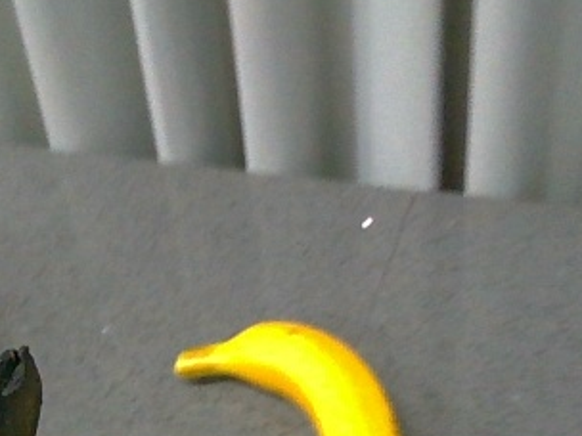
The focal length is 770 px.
Prompt: Work out how far the spot at column 25, row 115 is from the camera's viewpoint. [cm] A rough figure will do.
Response: 71

Prompt: Work out how far the spot at column 450, row 148 is from the camera's viewpoint. [cm] A rough figure will do.
Response: 59

Prompt: Work out how far the spot at column 542, row 39 is from the camera's viewpoint. [cm] A rough figure will do.
Response: 51

Prompt: Work out how far the spot at column 559, row 253 is from the camera's viewpoint. [cm] A rough figure will do.
Response: 51

Prompt: Work out how far the spot at column 548, row 169 is from the camera's viewpoint. [cm] A rough figure will do.
Response: 57

Prompt: Work out how far the spot at column 29, row 0 is from the camera's viewpoint. [cm] A rough figure will do.
Response: 60

Prompt: How far do you reckon the spot at column 450, row 148 is from the spot at column 548, row 169? [cm] A rough figure will do.
Response: 7

Prompt: What distance is the spot at column 479, row 417 from the camera at? [cm] A rough figure will do.
Response: 39

